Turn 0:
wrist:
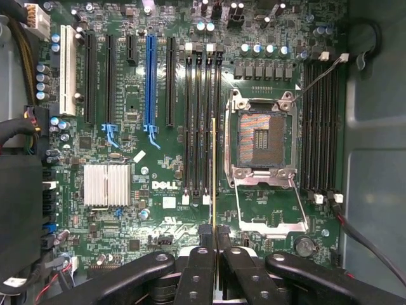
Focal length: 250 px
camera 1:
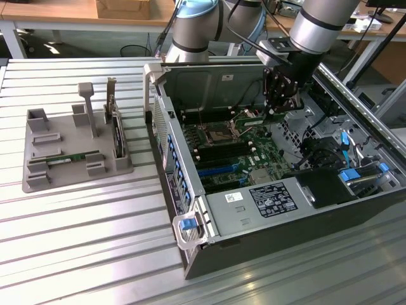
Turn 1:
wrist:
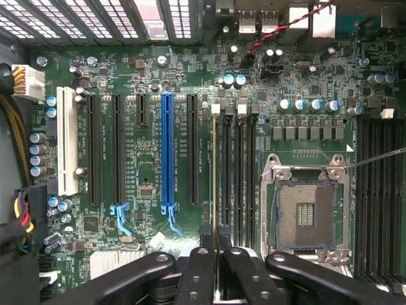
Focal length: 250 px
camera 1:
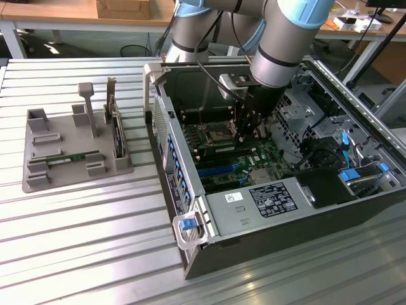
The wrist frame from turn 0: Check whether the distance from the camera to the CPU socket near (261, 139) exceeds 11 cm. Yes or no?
Yes
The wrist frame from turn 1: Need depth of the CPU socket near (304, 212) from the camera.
~21.3 cm
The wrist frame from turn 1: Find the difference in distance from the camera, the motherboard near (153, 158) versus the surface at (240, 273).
~12.1 cm
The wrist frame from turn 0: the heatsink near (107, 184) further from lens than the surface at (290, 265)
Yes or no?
Yes
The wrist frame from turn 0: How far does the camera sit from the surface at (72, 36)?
~24.6 cm
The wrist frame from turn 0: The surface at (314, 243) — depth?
~26.9 cm
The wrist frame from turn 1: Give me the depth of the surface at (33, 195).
~19.5 cm
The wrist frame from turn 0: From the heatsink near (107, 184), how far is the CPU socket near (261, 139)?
~16.8 cm
